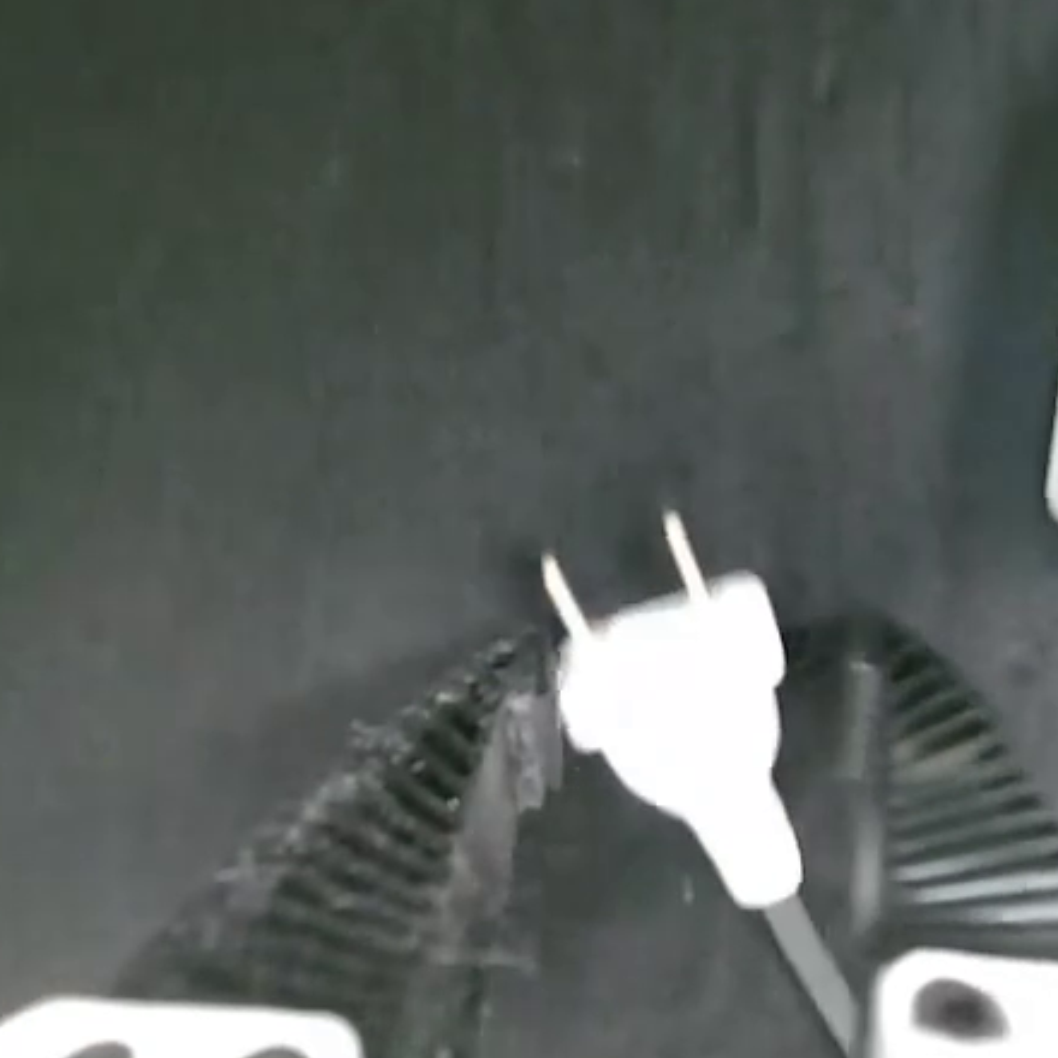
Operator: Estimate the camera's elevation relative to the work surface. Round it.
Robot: 10 cm
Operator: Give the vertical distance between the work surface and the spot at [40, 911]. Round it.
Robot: 0 cm
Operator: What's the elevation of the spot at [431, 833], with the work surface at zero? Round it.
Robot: 3 cm
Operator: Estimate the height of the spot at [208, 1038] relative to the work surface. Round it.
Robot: 5 cm
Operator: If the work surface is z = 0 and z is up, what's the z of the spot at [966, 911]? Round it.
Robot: 4 cm
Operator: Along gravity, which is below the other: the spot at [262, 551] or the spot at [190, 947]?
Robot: the spot at [262, 551]
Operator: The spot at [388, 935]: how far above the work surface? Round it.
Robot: 4 cm
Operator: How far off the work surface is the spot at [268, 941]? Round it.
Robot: 4 cm
